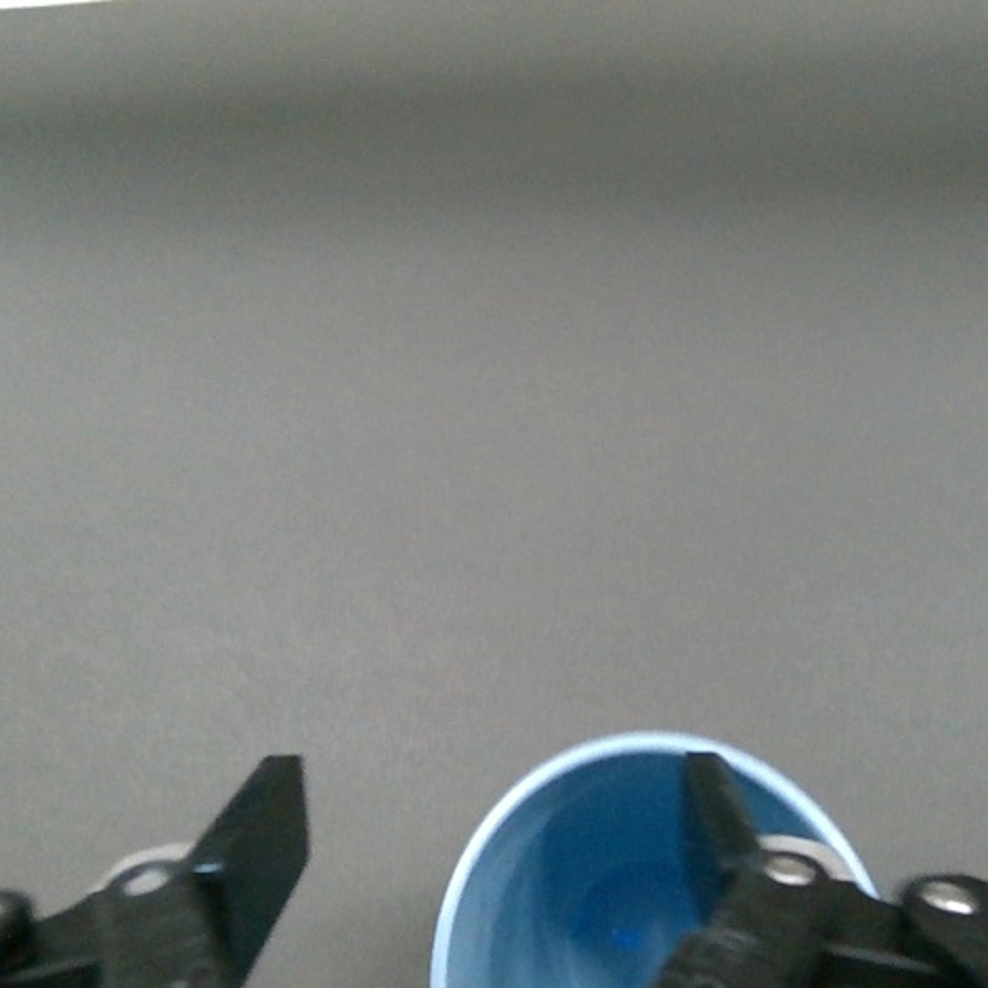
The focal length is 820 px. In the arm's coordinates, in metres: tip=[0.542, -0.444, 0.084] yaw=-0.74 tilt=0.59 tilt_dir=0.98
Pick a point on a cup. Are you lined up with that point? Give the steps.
Cup: at (580, 913)
Where the gripper would land: (502, 826)
Offset right in the image ≈ 0.012 m
Offset up in the image ≈ -0.016 m
Image right, in the arm's axes = (cos(yaw), sin(yaw)) = (cos(-0.74), sin(-0.74)) = (0.738, -0.674)
Image up, in the arm's axes = (-sin(yaw), cos(yaw)) = (0.674, 0.738)
Move = offset right × image right + offset up × image up = 0.012 × (0.738, -0.674) + (-0.016) × (0.674, 0.738) = (-0.002, -0.020) m
Goal = tip + move = (0.542, -0.444) + (-0.002, -0.020) = (0.540, -0.464) m
Distance to move = √((-0.002)² + (-0.020)²) = 0.02010 m
Lined up (within 0.02 m)? 0.02010 ≥ 0.02, so no
